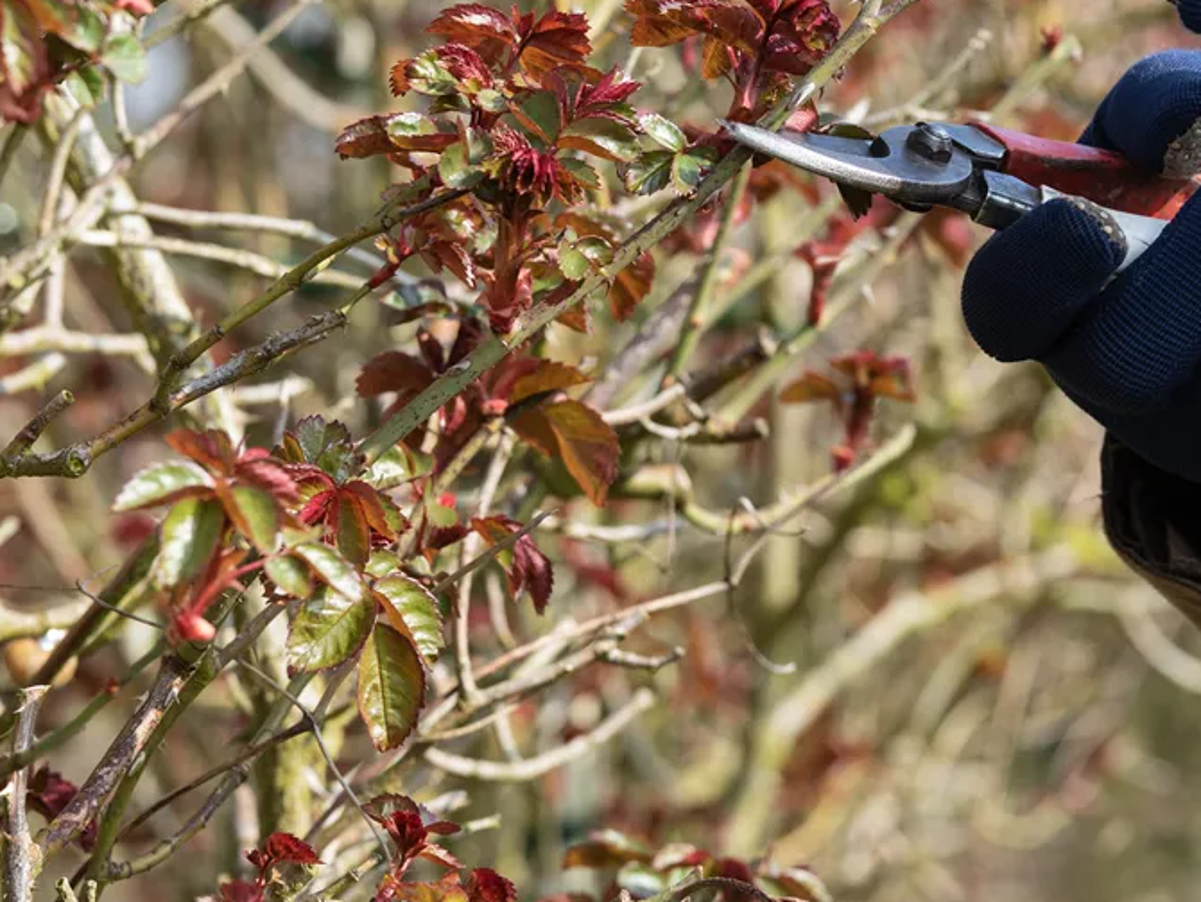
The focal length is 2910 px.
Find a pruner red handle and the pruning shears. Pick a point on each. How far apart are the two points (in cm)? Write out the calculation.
Pruner red handle: at (1090, 174), depth ≈ 73.5 cm
Pruning shears: at (977, 173), depth ≈ 70.5 cm
Gap in the image plane ≈ 3.0 cm
Depth gap = 73.5 − 70.5 = 3.0 cm
Total distance = √(gap in the image plane² + depth gap²) = √(3.0² + 3.0²) = 4.2 cm
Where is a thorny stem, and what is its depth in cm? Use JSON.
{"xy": [714, 173], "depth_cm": 64.8}
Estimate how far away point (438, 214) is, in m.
0.652
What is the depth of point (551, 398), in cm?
69.2
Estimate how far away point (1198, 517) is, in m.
0.748
